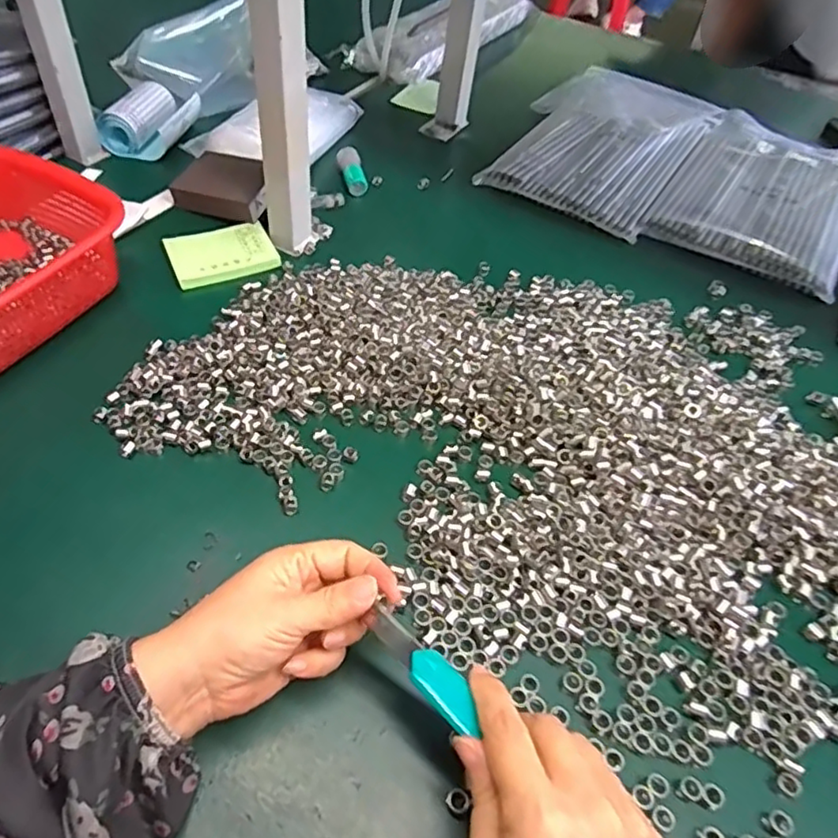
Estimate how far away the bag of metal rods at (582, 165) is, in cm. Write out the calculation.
Opposite edges: (472, 181), (724, 111)
Real span ≈ 31.2 cm
Apparent span = √((724 − 472)² + (181 − 111)²) = 262 px
Focal length ≈ 630 px
Depth = focal length × real span / apparent span = 630 × 31.2 / 262 = 75.0 cm
